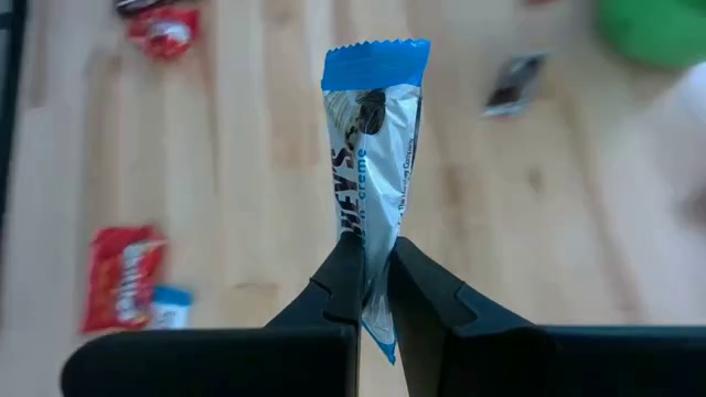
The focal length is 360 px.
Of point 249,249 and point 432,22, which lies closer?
point 249,249

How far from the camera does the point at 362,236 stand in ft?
0.320

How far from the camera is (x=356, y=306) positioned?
6.7cm

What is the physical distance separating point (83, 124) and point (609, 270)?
45.7 centimetres

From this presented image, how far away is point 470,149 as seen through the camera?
0.297 meters

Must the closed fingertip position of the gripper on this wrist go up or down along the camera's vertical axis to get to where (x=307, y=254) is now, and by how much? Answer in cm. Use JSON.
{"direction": "down", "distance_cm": 2.7}

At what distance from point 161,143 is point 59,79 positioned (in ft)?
0.416

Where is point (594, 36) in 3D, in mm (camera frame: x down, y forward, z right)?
(-141, 315, 214)

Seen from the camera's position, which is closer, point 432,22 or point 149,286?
point 149,286

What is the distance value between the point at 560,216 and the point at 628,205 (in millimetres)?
54

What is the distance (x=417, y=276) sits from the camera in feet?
0.262

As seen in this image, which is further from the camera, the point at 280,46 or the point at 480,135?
the point at 280,46

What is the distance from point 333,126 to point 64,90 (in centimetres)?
35.5

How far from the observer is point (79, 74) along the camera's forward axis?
1.096 feet

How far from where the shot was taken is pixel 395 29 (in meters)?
0.328

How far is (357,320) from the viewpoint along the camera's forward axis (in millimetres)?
62

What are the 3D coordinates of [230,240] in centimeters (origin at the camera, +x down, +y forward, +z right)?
(3.6, 29.0, -9.8)

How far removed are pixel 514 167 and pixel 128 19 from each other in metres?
0.381

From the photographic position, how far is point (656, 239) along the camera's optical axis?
0.272 meters

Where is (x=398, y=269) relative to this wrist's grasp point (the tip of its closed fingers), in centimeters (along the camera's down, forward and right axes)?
(0.0, -2.1, 0.1)

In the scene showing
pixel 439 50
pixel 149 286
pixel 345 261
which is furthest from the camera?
pixel 439 50

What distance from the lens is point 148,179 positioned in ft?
1.004

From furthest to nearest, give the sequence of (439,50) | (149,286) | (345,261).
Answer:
(439,50) > (149,286) > (345,261)

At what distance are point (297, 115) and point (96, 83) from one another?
0.194 meters

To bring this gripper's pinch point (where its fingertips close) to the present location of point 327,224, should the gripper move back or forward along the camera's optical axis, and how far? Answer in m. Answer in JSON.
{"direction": "forward", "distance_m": 0.180}

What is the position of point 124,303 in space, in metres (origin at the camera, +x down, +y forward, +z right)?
(0.081, 0.269, -0.171)

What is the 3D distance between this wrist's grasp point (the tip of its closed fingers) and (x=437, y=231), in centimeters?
18.3
